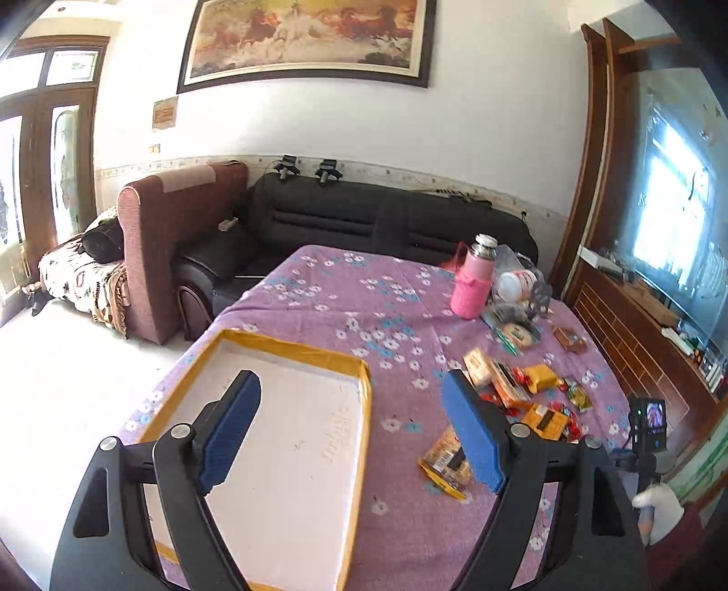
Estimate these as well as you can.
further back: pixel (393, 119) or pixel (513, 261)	Pixel (393, 119)
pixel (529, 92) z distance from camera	47 inches
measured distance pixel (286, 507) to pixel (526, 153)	82 inches
